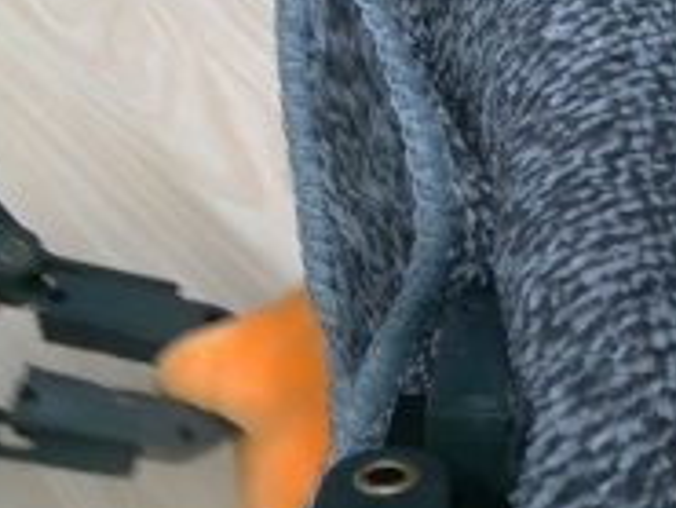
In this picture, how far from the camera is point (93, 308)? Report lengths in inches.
7.7 in.
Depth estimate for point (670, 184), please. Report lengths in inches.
3.0 in.
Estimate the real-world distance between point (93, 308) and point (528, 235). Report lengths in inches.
5.4 in.
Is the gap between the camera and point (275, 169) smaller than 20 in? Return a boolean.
True
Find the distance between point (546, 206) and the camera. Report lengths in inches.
3.2 in.
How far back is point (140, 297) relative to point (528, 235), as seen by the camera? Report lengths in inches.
4.6 in.
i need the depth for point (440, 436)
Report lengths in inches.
2.9 in.
